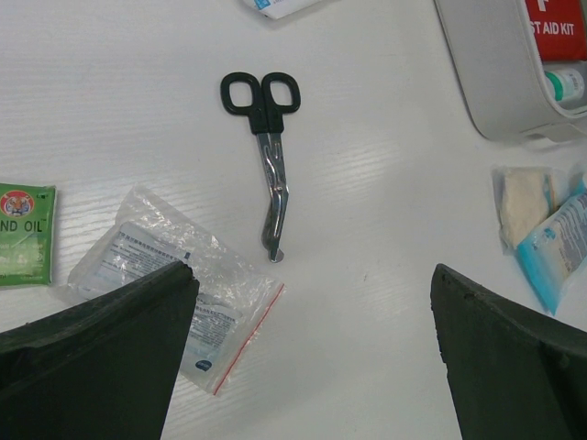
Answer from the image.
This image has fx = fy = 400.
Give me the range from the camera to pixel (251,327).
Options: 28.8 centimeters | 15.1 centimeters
28.8 centimeters
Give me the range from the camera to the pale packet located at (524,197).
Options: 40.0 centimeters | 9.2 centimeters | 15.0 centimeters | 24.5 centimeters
40.0 centimeters
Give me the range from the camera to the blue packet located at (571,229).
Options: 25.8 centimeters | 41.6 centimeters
41.6 centimeters
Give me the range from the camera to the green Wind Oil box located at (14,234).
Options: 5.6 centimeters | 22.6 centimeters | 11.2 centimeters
22.6 centimeters
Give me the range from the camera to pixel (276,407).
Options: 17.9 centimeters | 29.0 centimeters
29.0 centimeters
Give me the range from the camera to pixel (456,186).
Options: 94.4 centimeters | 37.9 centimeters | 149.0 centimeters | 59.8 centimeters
37.9 centimeters
